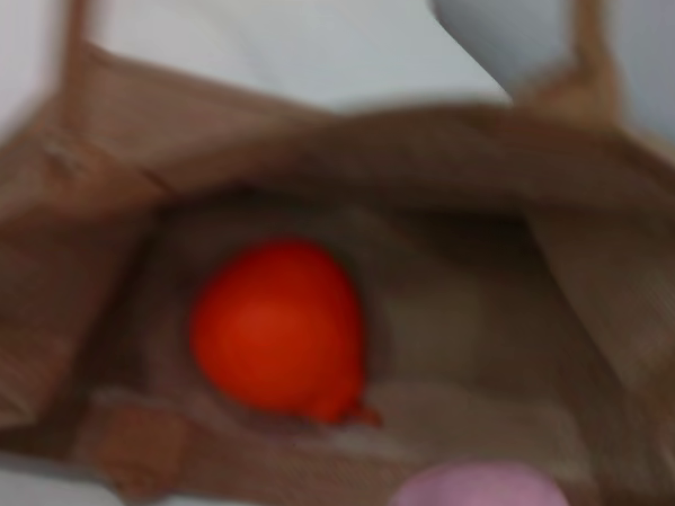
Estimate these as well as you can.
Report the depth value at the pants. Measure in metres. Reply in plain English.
I don't see any pants in this image.
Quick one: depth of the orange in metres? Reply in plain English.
Estimated at 0.32 m.
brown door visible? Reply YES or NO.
NO.
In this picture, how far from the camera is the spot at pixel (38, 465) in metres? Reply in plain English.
Depth: 0.31 m.
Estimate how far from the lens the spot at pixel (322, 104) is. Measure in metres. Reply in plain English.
0.46 m or so.
